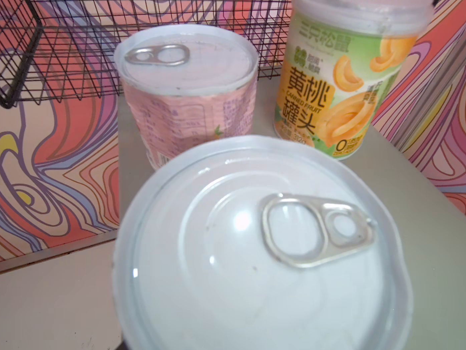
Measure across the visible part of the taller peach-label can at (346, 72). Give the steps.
Actual span: about 6.7 cm
Edges: (283, 62), (394, 80)
Span in the image = sqrt((394 - 283)^2 + (80 - 62)^2) = 112 px
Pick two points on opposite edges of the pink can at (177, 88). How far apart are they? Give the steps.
Actual span: about 7.5 cm
Edges: (129, 107), (258, 59)
Span in the image = sqrt((258 - 129)^2 + (107 - 59)^2) = 138 px
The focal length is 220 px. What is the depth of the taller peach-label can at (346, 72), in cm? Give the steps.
Distance from the camera = focal length * actual span / span in the image = 220 * 6.7 / 112 = 13.2 cm
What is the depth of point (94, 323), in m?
0.402
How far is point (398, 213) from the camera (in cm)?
14.5
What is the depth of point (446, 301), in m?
0.115
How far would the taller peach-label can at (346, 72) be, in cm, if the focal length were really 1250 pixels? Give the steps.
Distance from the camera = focal length * actual span / span in the image = 1250 * 6.7 / 112 = 74.8 cm
